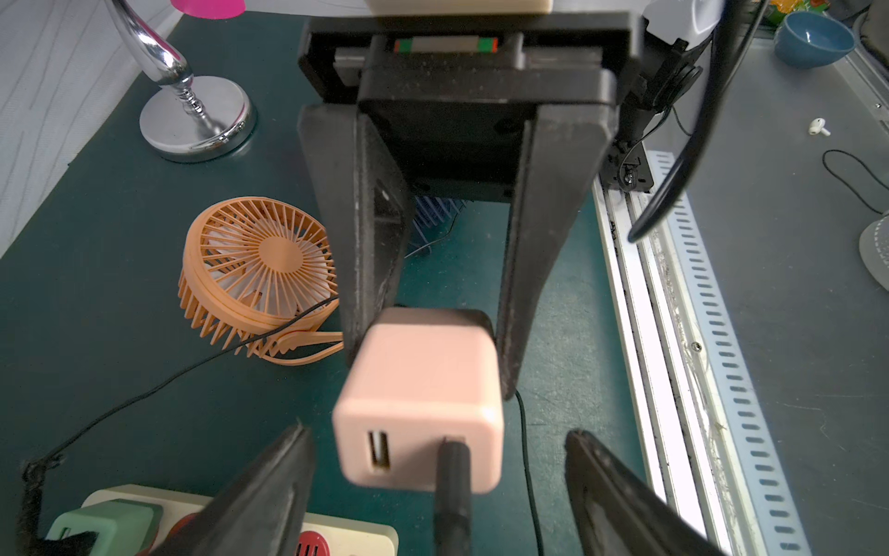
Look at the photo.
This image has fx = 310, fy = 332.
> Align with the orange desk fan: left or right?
left
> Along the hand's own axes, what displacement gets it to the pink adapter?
left 0.004 m, then up 0.029 m, then back 0.006 m
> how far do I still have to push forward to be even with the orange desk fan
about 0.162 m
